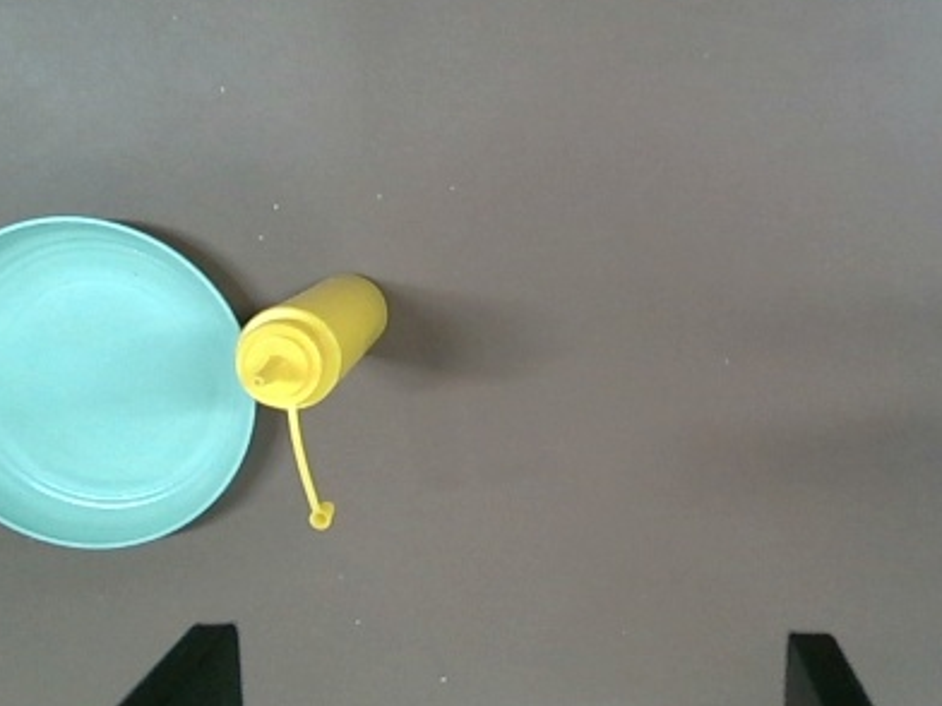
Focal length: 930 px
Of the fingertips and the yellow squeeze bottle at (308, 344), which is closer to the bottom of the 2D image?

The fingertips are nearer the bottom of the 2D image than the yellow squeeze bottle at (308, 344).

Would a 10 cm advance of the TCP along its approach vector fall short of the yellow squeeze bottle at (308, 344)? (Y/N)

Y

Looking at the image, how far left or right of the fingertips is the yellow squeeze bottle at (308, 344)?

For the yellow squeeze bottle at (308, 344): 10.8 cm to the left.

